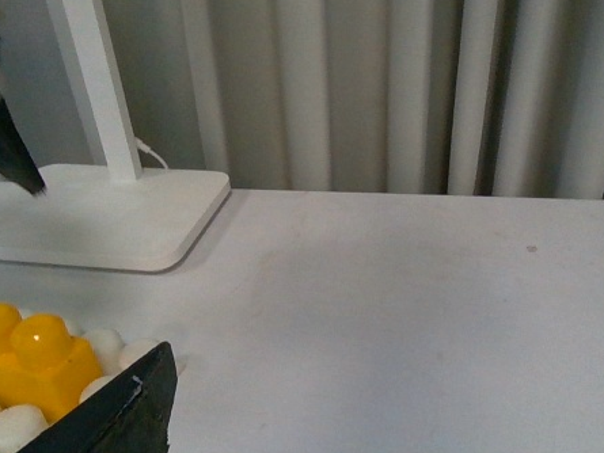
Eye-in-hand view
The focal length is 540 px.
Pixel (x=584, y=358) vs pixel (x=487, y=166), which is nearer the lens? Pixel (x=584, y=358)
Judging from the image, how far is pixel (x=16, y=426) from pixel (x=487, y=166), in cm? 45.1 centimetres
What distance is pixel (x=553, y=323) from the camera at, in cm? 34.9 centimetres
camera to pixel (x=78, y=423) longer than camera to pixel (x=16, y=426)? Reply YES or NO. NO
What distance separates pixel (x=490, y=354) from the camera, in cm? 32.8 centimetres
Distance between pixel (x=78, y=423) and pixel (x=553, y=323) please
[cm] 33.9 centimetres
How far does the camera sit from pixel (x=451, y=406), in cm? 29.6 centimetres
